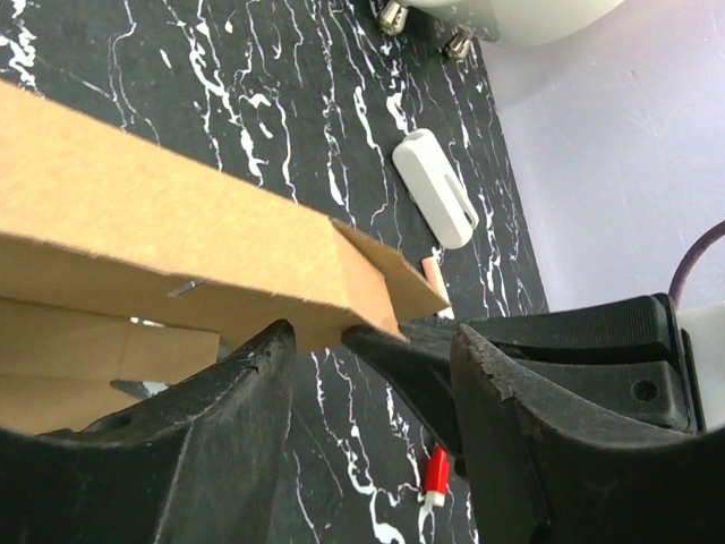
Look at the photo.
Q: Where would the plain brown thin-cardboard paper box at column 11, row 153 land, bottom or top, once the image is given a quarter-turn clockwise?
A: top
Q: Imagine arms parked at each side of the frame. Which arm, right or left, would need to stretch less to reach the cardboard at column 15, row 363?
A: left
